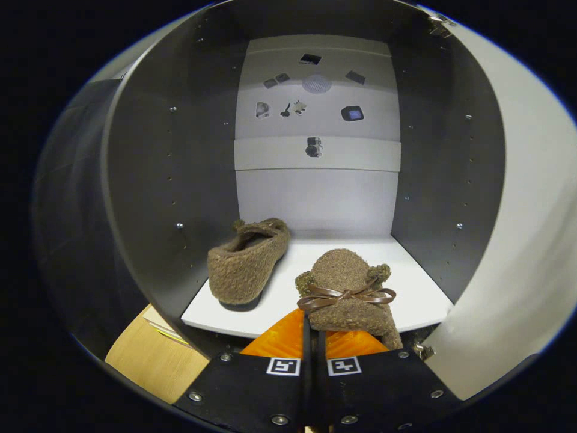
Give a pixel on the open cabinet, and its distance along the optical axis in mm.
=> (151, 180), 166 mm
